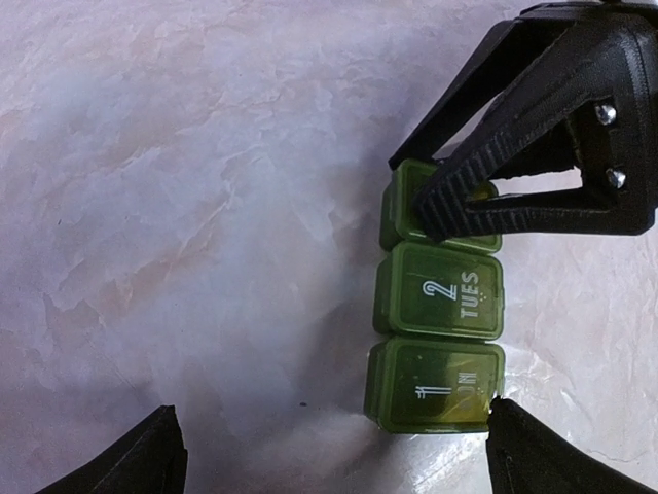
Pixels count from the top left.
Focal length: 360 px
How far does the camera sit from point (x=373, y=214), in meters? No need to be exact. 0.14 m.
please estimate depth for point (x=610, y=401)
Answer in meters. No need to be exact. 0.14 m.
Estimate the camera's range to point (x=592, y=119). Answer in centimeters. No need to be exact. 8 cm.
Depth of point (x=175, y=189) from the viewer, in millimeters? 123 mm.
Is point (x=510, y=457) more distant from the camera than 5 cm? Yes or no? Yes.
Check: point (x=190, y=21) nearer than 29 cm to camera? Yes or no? Yes.
